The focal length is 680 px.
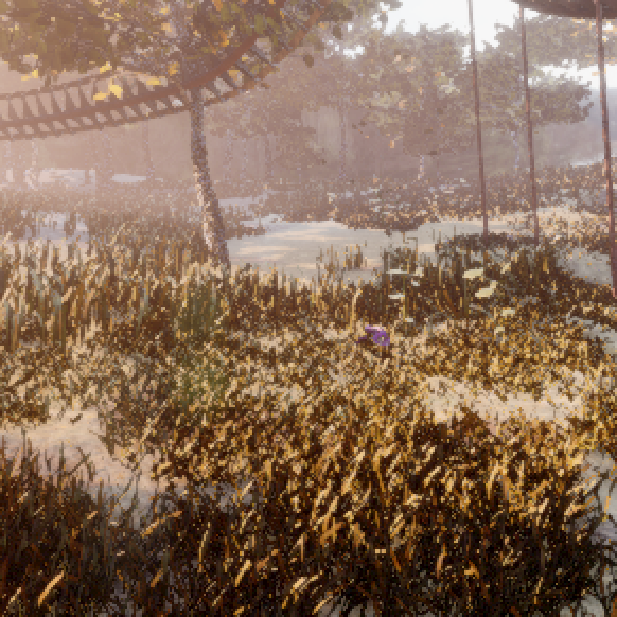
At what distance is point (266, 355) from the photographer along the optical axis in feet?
43.8

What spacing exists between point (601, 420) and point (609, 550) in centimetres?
365

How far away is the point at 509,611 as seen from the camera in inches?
197

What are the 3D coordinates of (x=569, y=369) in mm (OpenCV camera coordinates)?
(4278, 886, 11578)

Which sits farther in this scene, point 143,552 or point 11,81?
point 11,81

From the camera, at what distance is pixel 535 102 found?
76.7 meters

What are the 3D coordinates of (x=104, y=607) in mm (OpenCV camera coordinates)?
(-1367, 1924, 5015)

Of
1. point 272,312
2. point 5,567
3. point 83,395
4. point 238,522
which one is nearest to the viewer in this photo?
point 5,567

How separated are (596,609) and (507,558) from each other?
2.22 feet

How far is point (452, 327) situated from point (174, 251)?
1063cm

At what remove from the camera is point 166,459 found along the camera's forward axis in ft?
25.3

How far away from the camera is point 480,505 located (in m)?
6.47

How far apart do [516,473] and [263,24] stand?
660 inches

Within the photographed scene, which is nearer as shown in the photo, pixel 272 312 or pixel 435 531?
pixel 435 531

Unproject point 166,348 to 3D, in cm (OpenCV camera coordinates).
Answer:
(-239, 56, 1175)

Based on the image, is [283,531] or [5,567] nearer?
[5,567]

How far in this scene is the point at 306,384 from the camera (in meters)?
11.3

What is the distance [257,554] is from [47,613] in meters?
1.47

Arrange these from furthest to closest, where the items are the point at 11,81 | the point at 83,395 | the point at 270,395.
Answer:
the point at 11,81
the point at 270,395
the point at 83,395

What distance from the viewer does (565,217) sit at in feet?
123

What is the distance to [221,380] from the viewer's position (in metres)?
10.9

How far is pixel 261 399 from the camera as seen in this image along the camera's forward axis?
916 centimetres

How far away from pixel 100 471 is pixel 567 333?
11.0 meters
